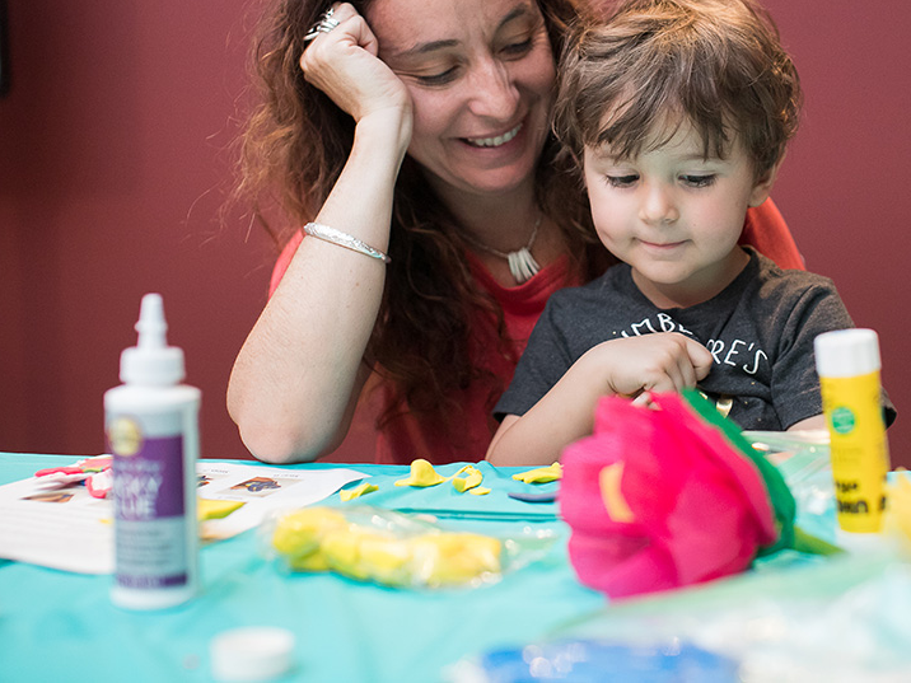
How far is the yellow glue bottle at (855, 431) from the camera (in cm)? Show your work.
Opposite edges: (844, 329), (869, 532)
Real span ~ 13.6 cm
Span in the image = sqrt((869 - 844)**2 + (532 - 329)**2) = 205 px
Focal length ~ 1090 px
Distance from the camera = focal length * real span / span in the image = 1090 * 13.6 / 205 = 72.3 cm
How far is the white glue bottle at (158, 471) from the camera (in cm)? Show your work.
Opposite edges: (152, 294), (152, 608)
Real span ~ 19.2 cm
Span in the image = 608 - 294 = 314 px
Distance from the camera = focal length * real span / span in the image = 1090 * 19.2 / 314 = 66.6 cm
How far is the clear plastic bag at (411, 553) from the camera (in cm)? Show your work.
Opposite edges: (275, 518), (534, 558)
Real span ~ 17.6 cm
Span in the image = sqrt((534 - 275)**2 + (558 - 518)**2) = 262 px
Distance from the camera = focal length * real span / span in the image = 1090 * 17.6 / 262 = 73.2 cm
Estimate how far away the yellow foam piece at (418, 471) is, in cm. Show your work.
Opposite edges: (399, 479), (444, 482)
Real span ~ 4.0 cm
Span in the image = sqrt((444 - 399)**2 + (482 - 479)**2) = 45 px
Distance from the camera = focal length * real span / span in the image = 1090 * 4.0 / 45 = 96.9 cm
